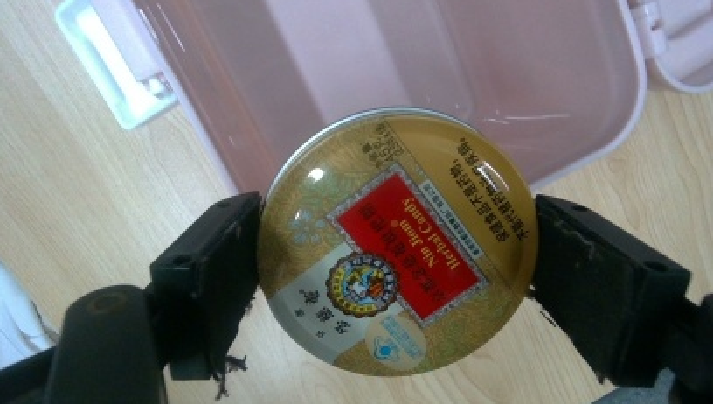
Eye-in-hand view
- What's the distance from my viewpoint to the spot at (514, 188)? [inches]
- The depth is 3.4 inches.
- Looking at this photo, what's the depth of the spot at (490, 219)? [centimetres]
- Roughly 8.7 centimetres.
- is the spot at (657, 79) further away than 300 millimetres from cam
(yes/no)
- No
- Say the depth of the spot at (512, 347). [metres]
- About 0.308 metres.
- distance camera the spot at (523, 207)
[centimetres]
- Its depth is about 8.7 centimetres.
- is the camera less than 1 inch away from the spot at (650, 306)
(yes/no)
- No
